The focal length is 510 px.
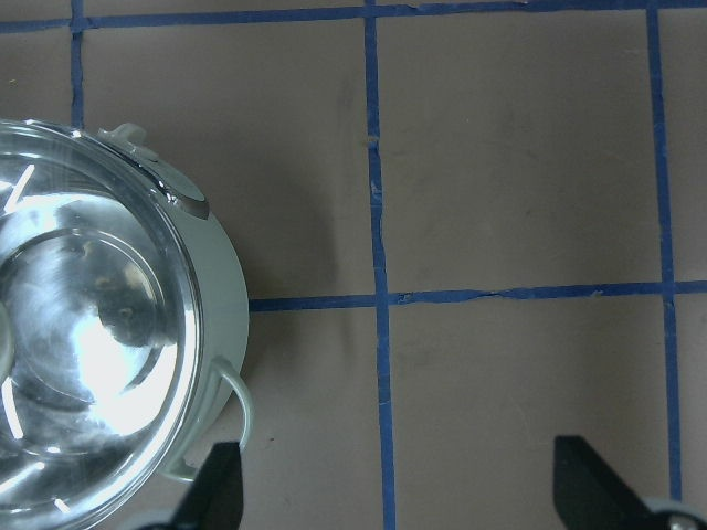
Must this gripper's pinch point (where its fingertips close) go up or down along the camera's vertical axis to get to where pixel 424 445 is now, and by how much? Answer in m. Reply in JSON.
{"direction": "down", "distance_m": 0.088}

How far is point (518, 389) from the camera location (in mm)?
412

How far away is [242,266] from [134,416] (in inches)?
5.29

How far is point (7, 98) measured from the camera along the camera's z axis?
16.36 inches

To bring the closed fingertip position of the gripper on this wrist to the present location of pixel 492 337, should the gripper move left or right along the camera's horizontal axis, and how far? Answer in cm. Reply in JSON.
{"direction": "right", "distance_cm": 9.6}

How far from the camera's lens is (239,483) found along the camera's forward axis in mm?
142

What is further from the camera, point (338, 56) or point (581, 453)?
point (338, 56)

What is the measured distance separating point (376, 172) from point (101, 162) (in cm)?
20.4

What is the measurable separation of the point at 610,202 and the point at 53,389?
1.473ft

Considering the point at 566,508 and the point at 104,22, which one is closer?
the point at 566,508

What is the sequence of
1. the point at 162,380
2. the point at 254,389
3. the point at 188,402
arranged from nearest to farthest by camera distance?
the point at 188,402 < the point at 162,380 < the point at 254,389

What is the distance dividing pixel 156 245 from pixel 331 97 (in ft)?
0.65

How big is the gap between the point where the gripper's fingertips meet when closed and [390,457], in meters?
0.27

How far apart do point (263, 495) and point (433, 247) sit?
242 mm

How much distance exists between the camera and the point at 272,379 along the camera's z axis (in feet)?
1.35

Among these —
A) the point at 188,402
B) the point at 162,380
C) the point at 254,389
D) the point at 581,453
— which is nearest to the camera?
the point at 581,453

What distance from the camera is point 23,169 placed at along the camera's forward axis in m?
0.31

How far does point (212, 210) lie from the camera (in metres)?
0.41

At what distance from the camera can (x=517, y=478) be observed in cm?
41.1

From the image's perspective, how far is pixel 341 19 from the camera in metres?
0.42

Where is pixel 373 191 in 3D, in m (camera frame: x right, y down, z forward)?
(0.011, -0.057, 0.415)

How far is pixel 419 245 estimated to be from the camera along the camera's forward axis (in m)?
0.41

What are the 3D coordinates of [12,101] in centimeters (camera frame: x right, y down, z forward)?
(-28.5, -13.2, 41.6)

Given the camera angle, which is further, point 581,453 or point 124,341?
point 124,341

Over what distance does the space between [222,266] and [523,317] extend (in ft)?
0.78

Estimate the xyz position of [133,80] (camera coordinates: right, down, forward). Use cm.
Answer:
(-18.5, -14.9, 41.6)

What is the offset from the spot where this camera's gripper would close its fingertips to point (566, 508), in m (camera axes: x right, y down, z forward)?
(0.045, 0.006, -0.023)
